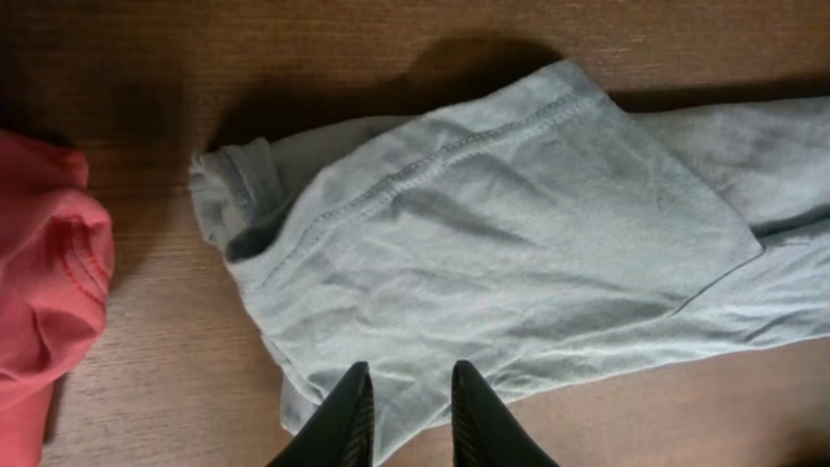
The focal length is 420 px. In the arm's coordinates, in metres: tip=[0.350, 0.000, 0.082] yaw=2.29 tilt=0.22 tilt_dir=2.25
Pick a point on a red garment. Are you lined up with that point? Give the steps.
Red garment: at (39, 213)
Going straight down, the gripper lands at: (368, 226)
Gap right in the picture ≈ -0.082 m
Gap up in the picture ≈ 0.032 m
Picture right, in the arm's axes = (cos(yaw), sin(yaw)) = (cos(2.29), sin(2.29)) = (-0.659, 0.752)
Picture up, in the arm's axes = (-sin(yaw), cos(yaw)) = (-0.752, -0.659)
Move = gap right × picture right + gap up × picture up = -0.082 × (-0.659, 0.752) + 0.032 × (-0.752, -0.659) = (0.030, -0.083) m
Target = tip + move = (0.350, 0.000) + (0.030, -0.083) = (0.380, -0.083) m
Length of the move = √(0.030² + (-0.083)²) = 0.088 m
Lined up (within 0.02 m)? 0.088 ≥ 0.02, so no
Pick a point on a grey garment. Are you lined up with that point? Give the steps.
Grey garment: at (511, 241)
Going straight down, the gripper lands at: (368, 226)
Gap right in the picture ≈ 0.066 m
Gap up in the picture ≈ -0.018 m
Picture right, in the arm's axes = (cos(yaw), sin(yaw)) = (cos(2.29), sin(2.29)) = (-0.659, 0.752)
Picture up, in the arm's axes = (-sin(yaw), cos(yaw)) = (-0.752, -0.659)
Move = gap right × picture right + gap up × picture up = 0.066 × (-0.659, 0.752) + (-0.018) × (-0.752, -0.659) = (-0.030, 0.061) m
Target = tip + move = (0.350, 0.000) + (-0.030, 0.061) = (0.320, 0.061) m
Length of the move = √((-0.030)² + 0.061²) = 0.068 m
Lined up (within 0.02 m)? 0.068 ≥ 0.02, so no
